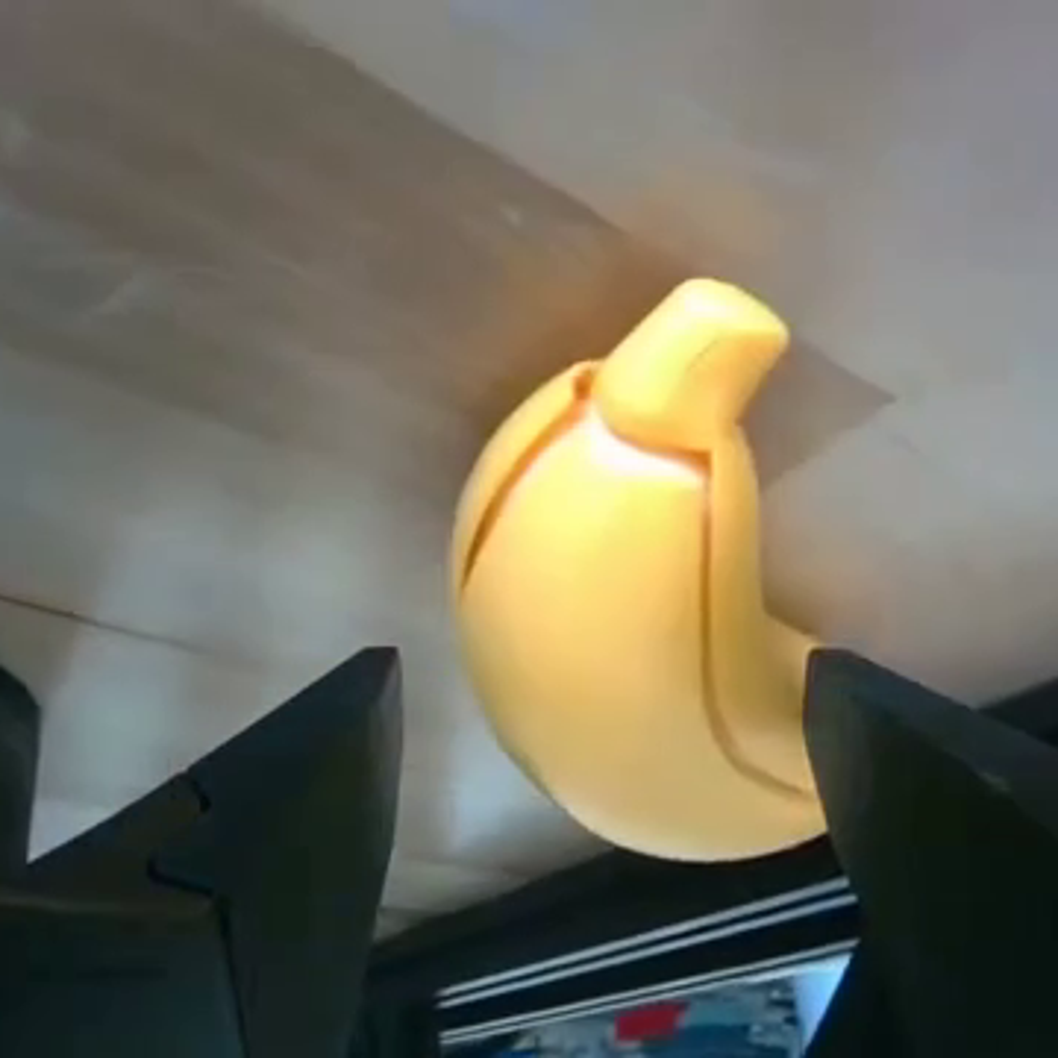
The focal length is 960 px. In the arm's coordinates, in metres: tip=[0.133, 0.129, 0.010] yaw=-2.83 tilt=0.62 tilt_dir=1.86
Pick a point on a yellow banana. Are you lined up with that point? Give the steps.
Yellow banana: pixel (633, 630)
Where the gripper would land if it went straight down: (633, 694)
Error right in the image ≈ -0.002 m
Error up in the image ≈ 0.014 m
Image right, in the arm's axes = (cos(yaw), sin(yaw)) = (cos(-2.83), sin(-2.83)) = (-0.952, -0.307)
Image up, in the arm's axes = (-sin(yaw), cos(yaw)) = (0.307, -0.952)
Move = error right * image right + error up * image up = -0.002 * (-0.952, -0.307) + 0.014 * (0.307, -0.952) = (0.006, -0.013) m
Goal = tip + move = (0.133, 0.129) + (0.006, -0.013) = (0.139, 0.116) m
Length of the move = sqrt(0.006^2 + (-0.013)^2) = 0.014 m
Lined up (within 0.02 m)? 0.014 < 0.02, so yes
